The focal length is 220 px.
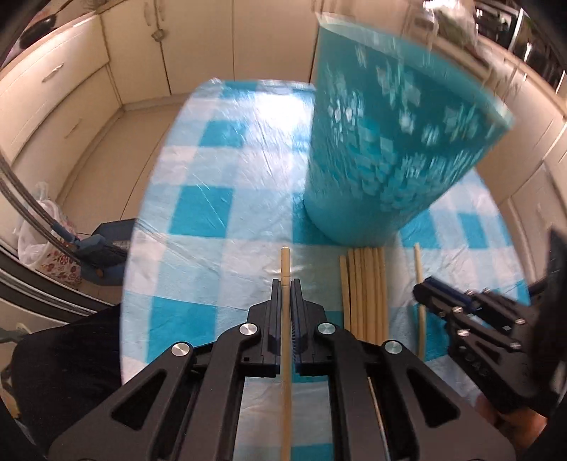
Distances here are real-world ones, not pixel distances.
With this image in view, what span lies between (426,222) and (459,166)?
0.15 metres

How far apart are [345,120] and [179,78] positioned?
1172 mm

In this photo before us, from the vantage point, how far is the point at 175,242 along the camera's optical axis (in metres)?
0.17

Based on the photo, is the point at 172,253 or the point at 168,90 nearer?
the point at 172,253

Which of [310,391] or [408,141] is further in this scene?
[310,391]

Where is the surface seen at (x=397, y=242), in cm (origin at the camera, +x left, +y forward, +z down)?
(-11.3, 19.3, 1.2)

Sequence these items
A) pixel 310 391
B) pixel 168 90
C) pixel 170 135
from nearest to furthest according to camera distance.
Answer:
pixel 310 391 < pixel 170 135 < pixel 168 90

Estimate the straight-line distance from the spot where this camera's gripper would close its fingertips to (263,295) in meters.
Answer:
0.04

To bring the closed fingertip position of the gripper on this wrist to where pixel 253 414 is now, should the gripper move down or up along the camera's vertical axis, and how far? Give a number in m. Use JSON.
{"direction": "down", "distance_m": 0.096}

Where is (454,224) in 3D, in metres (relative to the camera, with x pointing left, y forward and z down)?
(-0.217, 0.210, -0.008)

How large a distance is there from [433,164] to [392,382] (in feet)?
0.30

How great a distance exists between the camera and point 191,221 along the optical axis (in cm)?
18.4

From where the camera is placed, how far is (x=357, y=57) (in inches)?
2.46

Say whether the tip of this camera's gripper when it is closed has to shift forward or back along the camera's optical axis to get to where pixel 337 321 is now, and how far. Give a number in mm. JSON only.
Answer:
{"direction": "forward", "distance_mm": 24}

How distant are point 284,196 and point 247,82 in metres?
0.24

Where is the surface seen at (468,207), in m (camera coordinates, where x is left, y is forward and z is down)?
(-0.267, 0.225, -0.032)

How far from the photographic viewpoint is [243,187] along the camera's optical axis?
0.21 m

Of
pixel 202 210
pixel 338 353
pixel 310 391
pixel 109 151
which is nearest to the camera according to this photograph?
pixel 338 353

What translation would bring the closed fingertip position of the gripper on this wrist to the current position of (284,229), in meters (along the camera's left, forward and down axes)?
(-0.003, 0.059, -0.035)

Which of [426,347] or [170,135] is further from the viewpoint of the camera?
[170,135]

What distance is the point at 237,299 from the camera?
157 millimetres

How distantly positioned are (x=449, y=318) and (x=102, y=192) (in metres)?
1.08

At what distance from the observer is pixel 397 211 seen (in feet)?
0.40

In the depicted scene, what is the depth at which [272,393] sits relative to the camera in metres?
0.12

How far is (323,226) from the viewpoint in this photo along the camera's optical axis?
182 millimetres

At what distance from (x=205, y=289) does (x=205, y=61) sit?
108.3 centimetres

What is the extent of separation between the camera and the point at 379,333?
147 millimetres
